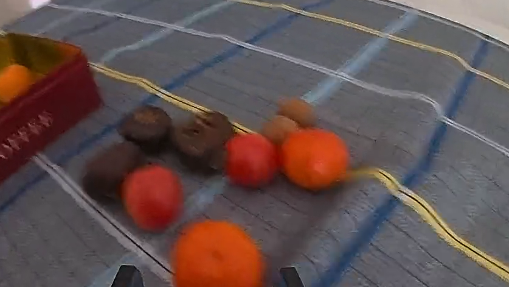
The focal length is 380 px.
In the real world, how wide is the small red tomato at x=151, y=189?
=> About 1.3 inches
Who's farther from the camera here, the tangerine at x=219, y=266 or the small red tomato at x=151, y=189?
=> The small red tomato
